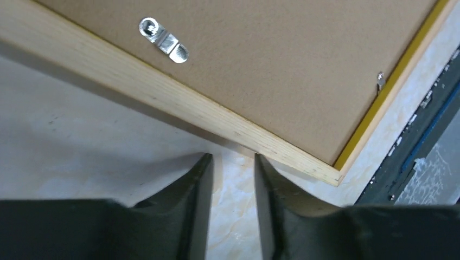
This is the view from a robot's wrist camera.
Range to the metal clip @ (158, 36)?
10.2cm
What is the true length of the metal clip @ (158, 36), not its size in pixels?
2.5cm
